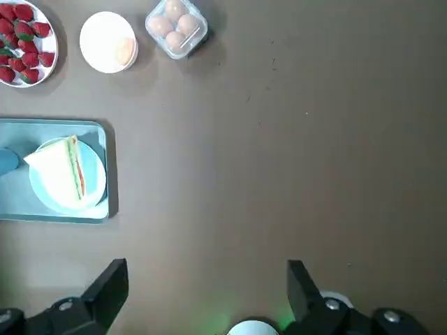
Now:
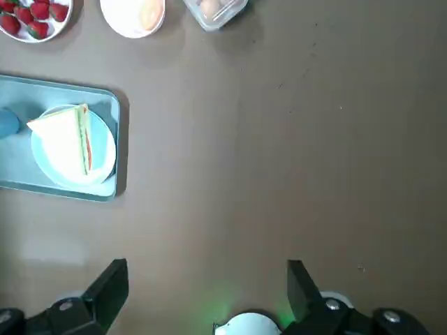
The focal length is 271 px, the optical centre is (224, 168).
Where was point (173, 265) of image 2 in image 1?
[170, 279]
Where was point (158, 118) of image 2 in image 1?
[142, 141]
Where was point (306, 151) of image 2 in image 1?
[281, 157]
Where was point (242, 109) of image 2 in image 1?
[217, 125]
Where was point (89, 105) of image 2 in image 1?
[78, 136]
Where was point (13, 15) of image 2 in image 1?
[8, 66]
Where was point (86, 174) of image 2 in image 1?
[80, 200]
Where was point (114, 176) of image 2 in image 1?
[107, 198]
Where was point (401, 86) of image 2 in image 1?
[359, 88]
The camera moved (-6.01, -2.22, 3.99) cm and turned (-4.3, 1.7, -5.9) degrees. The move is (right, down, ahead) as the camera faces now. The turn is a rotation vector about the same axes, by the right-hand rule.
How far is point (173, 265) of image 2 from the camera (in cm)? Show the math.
In image 1: (170, 279)
Lens distortion: small
Corrected for the turn = (170, 279) rotated by (4.3, -1.7, 5.9) degrees = (153, 250)
Parallax in x = 153 - 173 = -20 px
Pixels from centre = 153 - 224 = -71 px
Depth = (focal length * move right - pixels from centre * move ahead) / parallax = (271 * (-6.01) - (-71) * 3.99) / (-20) = (-1628.71 - (-283.29)) / (-20) = -1345.42 / (-20) = 67.3 cm
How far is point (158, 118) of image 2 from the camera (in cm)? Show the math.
In image 1: (142, 141)
Lens distortion: small
Corrected for the turn = (142, 141) rotated by (4.3, -1.7, 5.9) degrees = (136, 111)
Parallax in x = 136 - 158 = -22 px
Pixels from centre = 136 - 224 = -88 px
Depth = (focal length * move right - pixels from centre * move ahead) / parallax = (271 * (-6.01) - (-88) * 3.99) / (-22) = (-1628.71 - (-351.12)) / (-22) = -1277.59 / (-22) = 58.1 cm
